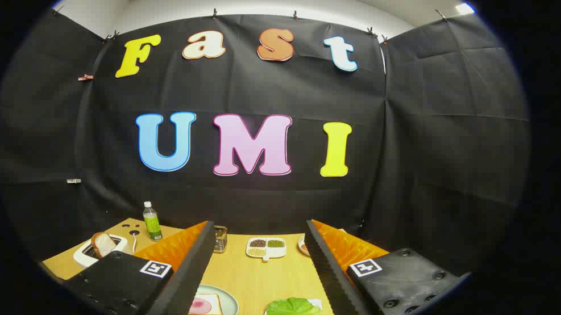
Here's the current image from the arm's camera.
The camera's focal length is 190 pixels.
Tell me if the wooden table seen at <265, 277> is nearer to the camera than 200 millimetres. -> nope
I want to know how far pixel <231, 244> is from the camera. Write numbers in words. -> seven hundred two millimetres
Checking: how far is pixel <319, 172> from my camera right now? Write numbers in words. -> nine hundred five millimetres
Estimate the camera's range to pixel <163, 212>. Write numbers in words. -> seven hundred ninety-eight millimetres
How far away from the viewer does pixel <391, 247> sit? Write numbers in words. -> seven hundred eighty-six millimetres
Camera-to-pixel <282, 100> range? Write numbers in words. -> eight hundred sixty-nine millimetres
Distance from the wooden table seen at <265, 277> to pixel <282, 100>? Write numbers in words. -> eight hundred sixty-one millimetres
